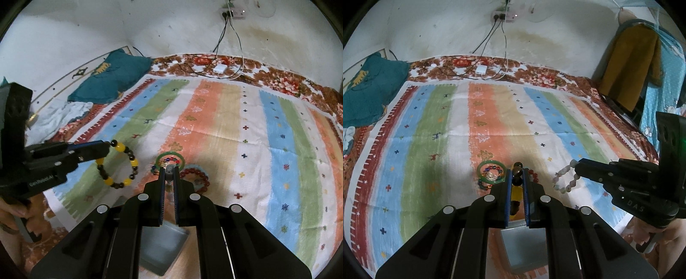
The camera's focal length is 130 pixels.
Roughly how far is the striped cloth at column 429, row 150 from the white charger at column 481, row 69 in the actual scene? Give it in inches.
27.4
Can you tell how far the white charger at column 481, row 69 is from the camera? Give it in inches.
30.6
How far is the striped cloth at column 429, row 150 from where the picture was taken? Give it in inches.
11.9
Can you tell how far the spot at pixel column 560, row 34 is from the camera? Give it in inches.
32.1
